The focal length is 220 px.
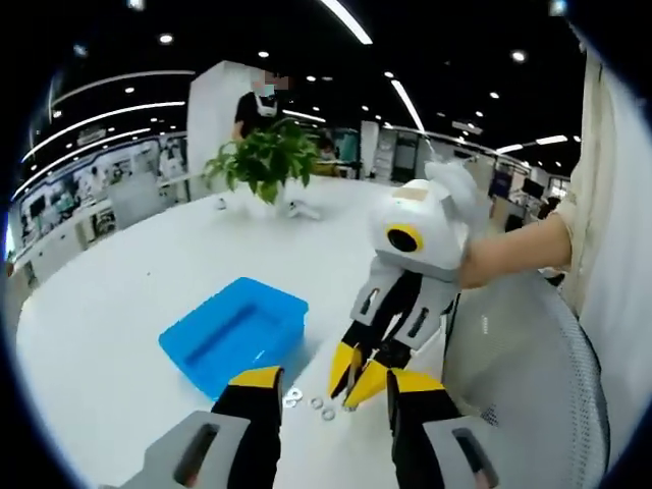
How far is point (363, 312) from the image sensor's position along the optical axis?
0.179 m

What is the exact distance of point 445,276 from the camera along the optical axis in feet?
0.482

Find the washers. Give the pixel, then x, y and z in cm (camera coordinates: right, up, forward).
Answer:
(315,404), at (-2.5, -15.1, 19.6)

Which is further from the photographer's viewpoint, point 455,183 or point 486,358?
point 486,358

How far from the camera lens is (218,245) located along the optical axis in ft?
1.625

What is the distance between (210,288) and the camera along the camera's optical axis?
1.133ft

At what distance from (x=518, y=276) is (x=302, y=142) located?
25.86 inches

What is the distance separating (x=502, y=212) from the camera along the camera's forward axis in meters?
2.391

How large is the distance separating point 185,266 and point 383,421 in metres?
0.476

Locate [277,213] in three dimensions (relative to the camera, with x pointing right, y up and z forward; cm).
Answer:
(-21.1, 17.9, 71.0)

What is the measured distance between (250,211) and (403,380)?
2.581ft

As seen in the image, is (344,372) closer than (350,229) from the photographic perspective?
Yes

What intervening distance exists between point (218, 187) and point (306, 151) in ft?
6.749

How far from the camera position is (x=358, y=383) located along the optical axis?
0.145m

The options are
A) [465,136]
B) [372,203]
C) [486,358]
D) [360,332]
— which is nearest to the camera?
[360,332]

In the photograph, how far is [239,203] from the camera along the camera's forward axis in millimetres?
852

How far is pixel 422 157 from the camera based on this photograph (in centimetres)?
486.2

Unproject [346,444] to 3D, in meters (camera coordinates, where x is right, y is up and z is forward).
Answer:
(0.008, -0.176, 0.157)
